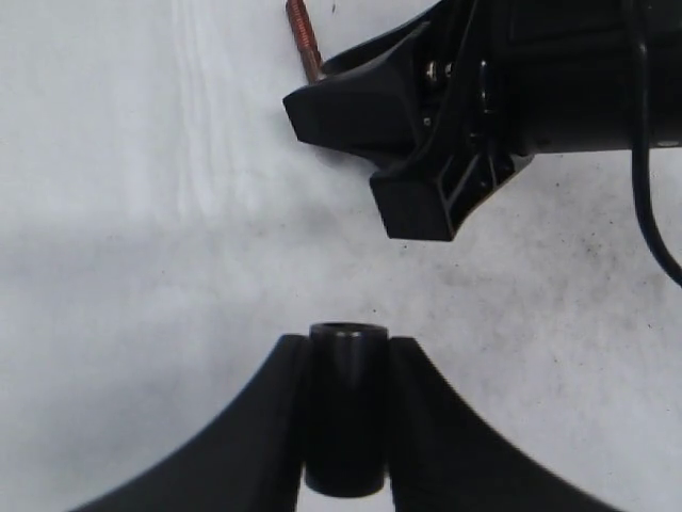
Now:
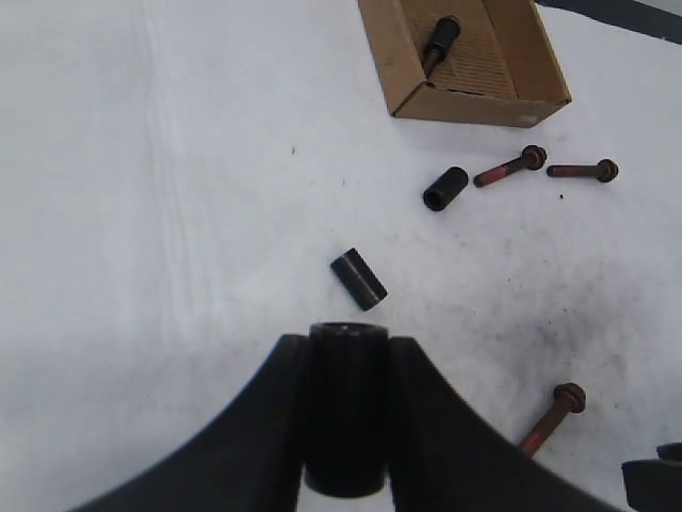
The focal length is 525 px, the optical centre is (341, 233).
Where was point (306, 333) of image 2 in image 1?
[337, 220]
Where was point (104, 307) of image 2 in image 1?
[112, 167]
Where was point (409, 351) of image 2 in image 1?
on the gripper
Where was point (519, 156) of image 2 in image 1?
hidden
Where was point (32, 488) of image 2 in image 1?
[30, 359]
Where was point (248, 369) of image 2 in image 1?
[273, 253]
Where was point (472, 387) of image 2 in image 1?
[508, 294]
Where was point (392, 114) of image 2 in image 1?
out of view
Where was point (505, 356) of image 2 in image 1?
[544, 265]
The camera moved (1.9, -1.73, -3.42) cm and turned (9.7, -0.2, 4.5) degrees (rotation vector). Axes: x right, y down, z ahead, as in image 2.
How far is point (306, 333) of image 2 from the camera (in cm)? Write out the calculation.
In image 1: (337, 220)
Lens distortion: small
With the camera's turn undone = (337, 220) rotated by (-9.7, 0.2, -4.5) degrees = (341, 310)
Disparity in x = 341 - 306 = 35 px
Pixels from centre = 341 - 341 = 0 px
Depth = (focal length * move right - pixels from centre * move ahead) / disparity = (525 * 1.9 - 0 * (-3.42)) / 35 = (997.5 - 0) / 35 = 997.5 / 35 = 28.5 cm
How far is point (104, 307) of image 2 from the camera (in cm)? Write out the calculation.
In image 1: (112, 167)
Lens distortion: small
With the camera's turn undone = (112, 167) rotated by (-9.7, 0.2, -4.5) degrees = (114, 274)
Disparity in y = 274 - 307 = -33 px
Pixels from centre = 274 - 233 = 41 px
Depth = (focal length * move down - pixels from centre * move ahead) / disparity = (525 * (-1.73) - 41 * (-3.42)) / (-33) = (-908.25 - (-140.22)) / (-33) = -768.03 / (-33) = 23.3 cm
